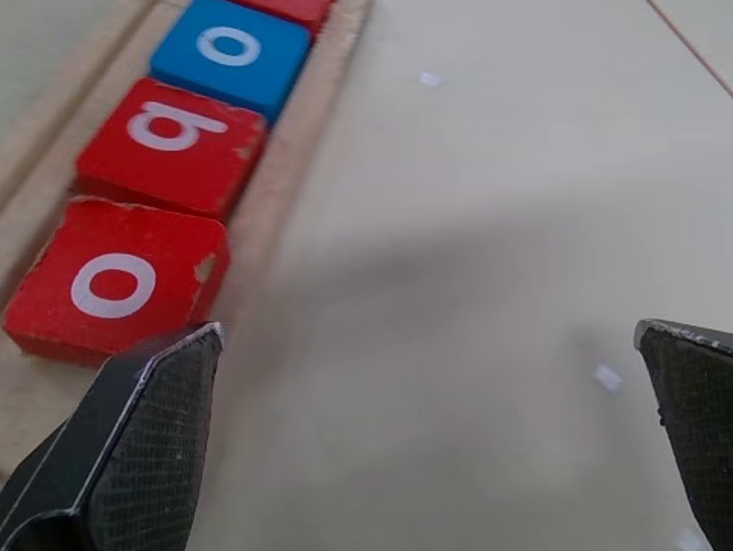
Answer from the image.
Operator: Determine whether the surface at [212, 198] or the surface at [718, 373] is closer to the camera.
Robot: the surface at [718, 373]
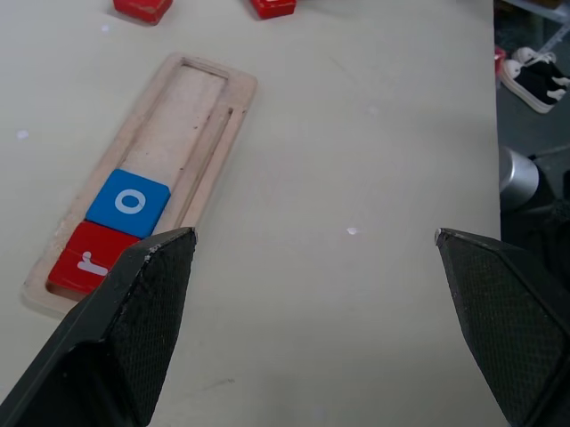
Operator: Determine whether the surface at [381, 235] or the surface at [366, 75] is closer to the camera.
Robot: the surface at [381, 235]
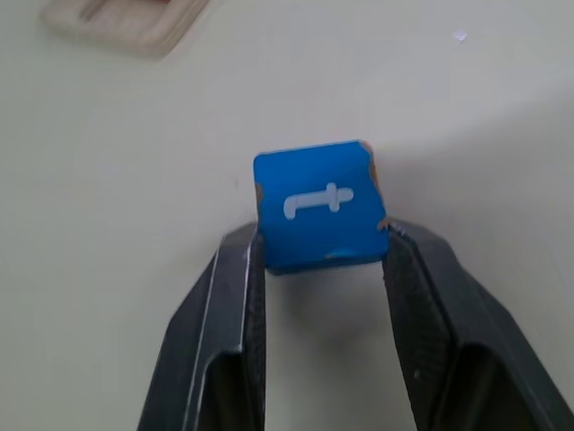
Operator: Determine whether the surface at [413, 280] or the surface at [354, 204] is closer to the camera.
Robot: the surface at [413, 280]
